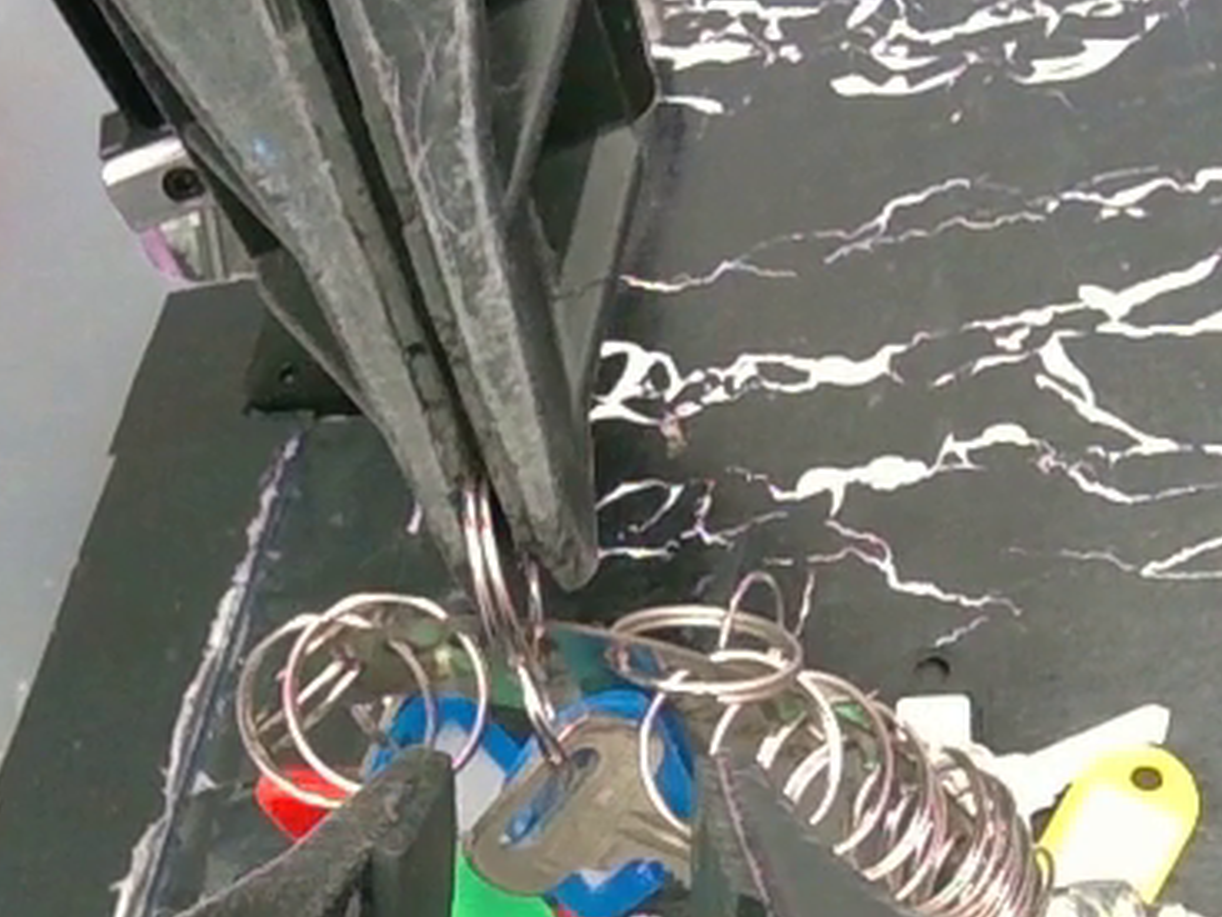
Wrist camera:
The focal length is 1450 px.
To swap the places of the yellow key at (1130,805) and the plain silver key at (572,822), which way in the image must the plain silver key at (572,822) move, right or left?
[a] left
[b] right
b
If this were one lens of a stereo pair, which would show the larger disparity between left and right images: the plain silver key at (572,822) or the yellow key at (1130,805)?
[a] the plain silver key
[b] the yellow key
a
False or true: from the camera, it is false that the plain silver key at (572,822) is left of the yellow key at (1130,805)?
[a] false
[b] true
a
